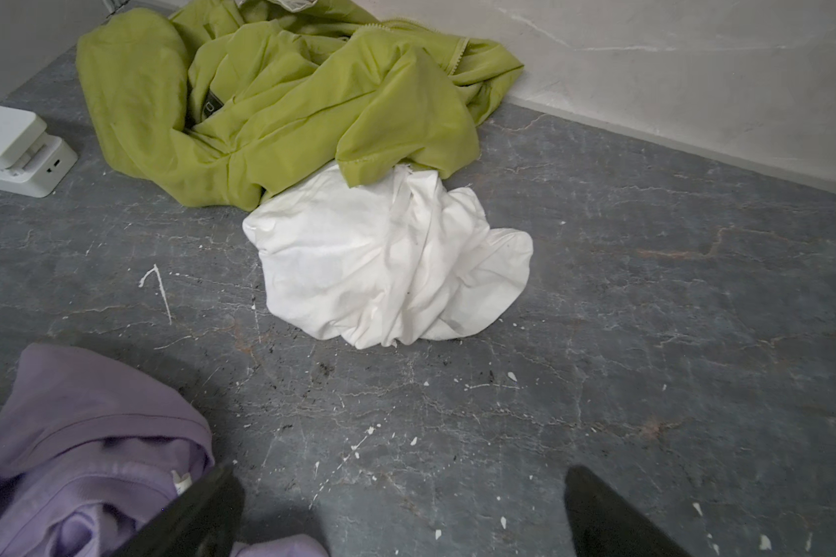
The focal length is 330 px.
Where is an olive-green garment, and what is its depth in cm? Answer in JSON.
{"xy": [282, 105], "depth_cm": 28.5}
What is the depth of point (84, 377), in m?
0.248
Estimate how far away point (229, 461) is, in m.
0.268
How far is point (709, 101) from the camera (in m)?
0.393
